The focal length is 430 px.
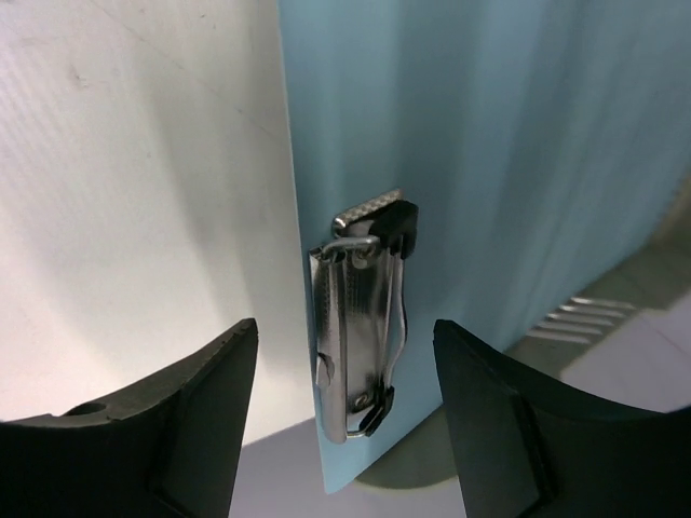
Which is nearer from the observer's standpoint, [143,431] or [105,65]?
[143,431]

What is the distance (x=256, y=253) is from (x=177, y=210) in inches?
1.64

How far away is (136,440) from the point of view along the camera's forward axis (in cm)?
6.4

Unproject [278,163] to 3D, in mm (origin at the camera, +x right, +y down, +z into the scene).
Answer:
(-30, -40, 173)

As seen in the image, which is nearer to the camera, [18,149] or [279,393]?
[18,149]

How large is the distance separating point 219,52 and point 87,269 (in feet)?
0.33

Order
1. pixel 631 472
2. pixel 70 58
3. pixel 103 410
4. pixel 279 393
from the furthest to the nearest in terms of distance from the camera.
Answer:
pixel 279 393
pixel 70 58
pixel 103 410
pixel 631 472

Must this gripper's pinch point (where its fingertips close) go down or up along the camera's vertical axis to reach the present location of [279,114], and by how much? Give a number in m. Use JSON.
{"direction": "up", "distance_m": 0.079}

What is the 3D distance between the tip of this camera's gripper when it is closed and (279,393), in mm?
151

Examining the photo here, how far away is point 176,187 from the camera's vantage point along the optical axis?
162 millimetres

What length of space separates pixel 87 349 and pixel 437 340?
0.16 meters

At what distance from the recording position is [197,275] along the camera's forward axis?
192mm

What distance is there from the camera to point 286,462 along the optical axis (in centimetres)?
33.4

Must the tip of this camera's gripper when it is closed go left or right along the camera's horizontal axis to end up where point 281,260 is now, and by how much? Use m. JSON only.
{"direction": "left", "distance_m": 0.032}

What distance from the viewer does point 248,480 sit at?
328mm

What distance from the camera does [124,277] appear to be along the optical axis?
6.97 inches

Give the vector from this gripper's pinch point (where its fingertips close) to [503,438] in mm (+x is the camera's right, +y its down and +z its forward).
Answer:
(32, 12, -65)

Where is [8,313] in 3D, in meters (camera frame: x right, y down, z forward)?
(-0.135, 0.020, 0.165)

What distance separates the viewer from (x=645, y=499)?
0.160 ft

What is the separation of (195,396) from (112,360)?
0.464 feet

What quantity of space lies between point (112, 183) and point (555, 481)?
15.8cm

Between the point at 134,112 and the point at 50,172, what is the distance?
0.04 metres

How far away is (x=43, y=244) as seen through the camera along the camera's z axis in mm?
154

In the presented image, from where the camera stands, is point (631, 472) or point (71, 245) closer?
point (631, 472)

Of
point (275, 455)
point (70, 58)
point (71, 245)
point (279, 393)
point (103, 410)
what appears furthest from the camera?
point (275, 455)

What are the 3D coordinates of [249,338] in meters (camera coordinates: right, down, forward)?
(-0.032, 0.024, 0.136)

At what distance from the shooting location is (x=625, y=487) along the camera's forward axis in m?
0.05
